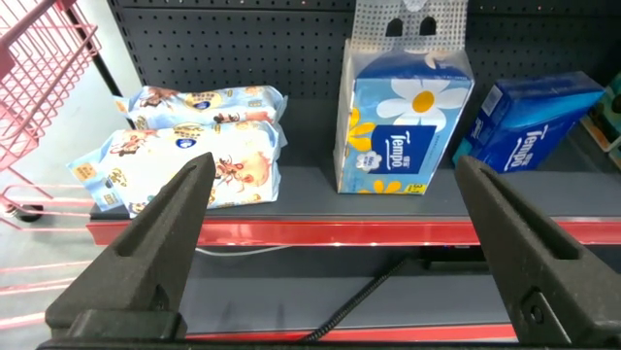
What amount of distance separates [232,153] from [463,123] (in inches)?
17.02

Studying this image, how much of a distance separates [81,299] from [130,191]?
1.243ft

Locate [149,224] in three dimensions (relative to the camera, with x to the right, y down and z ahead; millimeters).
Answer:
(-45, 14, 89)

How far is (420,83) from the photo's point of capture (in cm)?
34.6

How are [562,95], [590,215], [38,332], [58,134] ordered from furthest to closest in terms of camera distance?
1. [58,134]
2. [38,332]
3. [590,215]
4. [562,95]

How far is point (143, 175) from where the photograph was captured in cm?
39.0

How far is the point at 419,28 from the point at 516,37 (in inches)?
12.74

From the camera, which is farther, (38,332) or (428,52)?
(38,332)

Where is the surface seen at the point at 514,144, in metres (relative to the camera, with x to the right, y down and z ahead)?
(0.299, -0.045, 0.477)

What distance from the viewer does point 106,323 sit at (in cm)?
6.2

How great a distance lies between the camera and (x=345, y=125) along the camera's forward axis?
1.309 feet

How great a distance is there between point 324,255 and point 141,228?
794mm

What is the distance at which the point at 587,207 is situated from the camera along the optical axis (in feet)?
1.648

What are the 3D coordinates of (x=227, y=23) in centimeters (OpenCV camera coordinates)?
(-14.1, -25.1, 53.3)

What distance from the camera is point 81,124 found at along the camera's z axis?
3.941ft

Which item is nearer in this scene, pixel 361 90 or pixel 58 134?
pixel 361 90

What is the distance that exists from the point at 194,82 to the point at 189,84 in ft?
0.036

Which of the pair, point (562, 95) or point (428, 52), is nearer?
point (428, 52)

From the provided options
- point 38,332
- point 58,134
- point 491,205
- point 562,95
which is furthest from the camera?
point 58,134

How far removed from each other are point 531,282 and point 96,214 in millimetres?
510

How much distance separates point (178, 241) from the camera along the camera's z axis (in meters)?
0.093

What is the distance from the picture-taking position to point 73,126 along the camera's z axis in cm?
119.4

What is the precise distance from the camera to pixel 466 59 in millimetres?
362
